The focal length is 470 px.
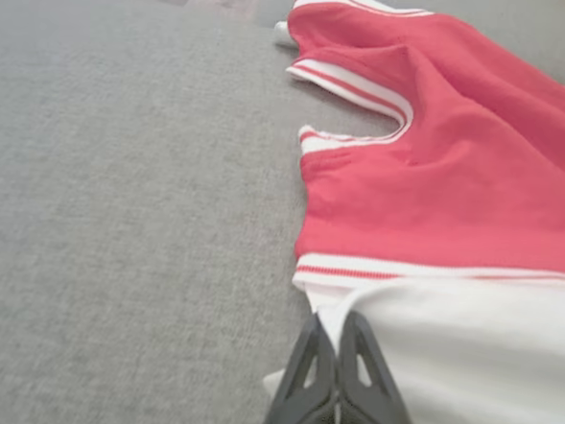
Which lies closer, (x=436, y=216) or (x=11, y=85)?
(x=436, y=216)

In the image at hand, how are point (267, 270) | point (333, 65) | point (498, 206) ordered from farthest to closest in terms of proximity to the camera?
point (333, 65), point (498, 206), point (267, 270)

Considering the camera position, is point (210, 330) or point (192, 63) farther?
point (192, 63)

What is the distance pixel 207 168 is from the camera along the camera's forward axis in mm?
214

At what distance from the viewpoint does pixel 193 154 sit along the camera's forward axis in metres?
0.220

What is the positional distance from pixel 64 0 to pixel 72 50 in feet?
0.292

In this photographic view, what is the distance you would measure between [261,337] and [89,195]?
9.1 cm

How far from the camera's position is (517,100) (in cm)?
26.1

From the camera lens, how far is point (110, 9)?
35.3cm

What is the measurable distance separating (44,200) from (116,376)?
82mm

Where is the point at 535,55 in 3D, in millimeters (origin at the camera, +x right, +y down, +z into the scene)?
(300, -187, 556)

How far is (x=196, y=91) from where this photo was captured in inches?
10.47

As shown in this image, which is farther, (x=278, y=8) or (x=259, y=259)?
(x=278, y=8)

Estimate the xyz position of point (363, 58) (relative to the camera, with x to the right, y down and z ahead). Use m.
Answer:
(0.047, -0.087, 0.282)

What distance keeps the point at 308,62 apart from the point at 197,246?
0.531 feet

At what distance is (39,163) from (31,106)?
0.047m

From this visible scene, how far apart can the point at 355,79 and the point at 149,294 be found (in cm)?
18.1

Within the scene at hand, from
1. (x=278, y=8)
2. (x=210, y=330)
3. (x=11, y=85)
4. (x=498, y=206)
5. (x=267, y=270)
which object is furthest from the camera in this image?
(x=278, y=8)

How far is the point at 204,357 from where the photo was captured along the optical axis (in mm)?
145

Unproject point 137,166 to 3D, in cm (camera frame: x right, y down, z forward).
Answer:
(-6.0, -1.8, 20.9)

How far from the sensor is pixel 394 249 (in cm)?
17.8

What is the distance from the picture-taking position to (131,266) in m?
0.168

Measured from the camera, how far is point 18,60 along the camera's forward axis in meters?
0.270
